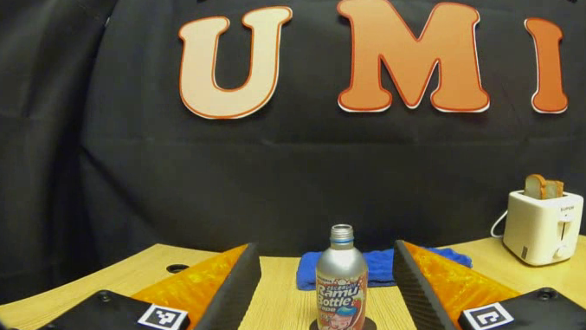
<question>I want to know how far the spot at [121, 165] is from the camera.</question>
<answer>~66.0 cm</answer>
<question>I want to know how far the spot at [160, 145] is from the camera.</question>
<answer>~64.1 cm</answer>
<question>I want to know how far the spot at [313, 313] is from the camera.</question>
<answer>~38.4 cm</answer>
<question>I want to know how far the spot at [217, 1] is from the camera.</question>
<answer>~63.7 cm</answer>
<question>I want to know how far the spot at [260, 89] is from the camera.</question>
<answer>~59.0 cm</answer>
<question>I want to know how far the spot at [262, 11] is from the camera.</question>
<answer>~59.7 cm</answer>
